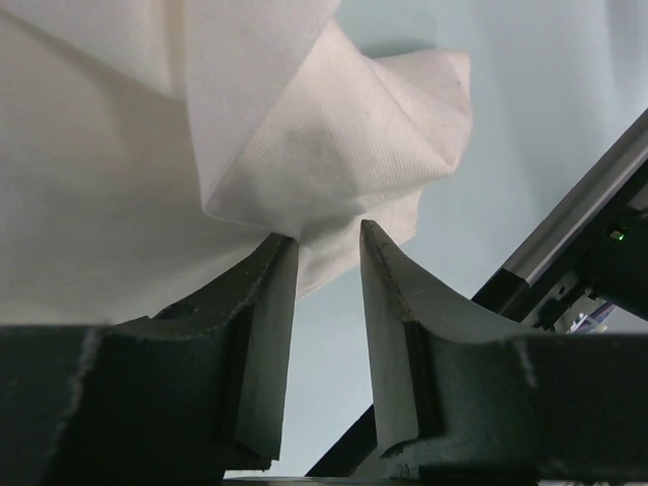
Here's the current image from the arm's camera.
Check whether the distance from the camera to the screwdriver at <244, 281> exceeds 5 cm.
This photo doesn't show any screwdriver.
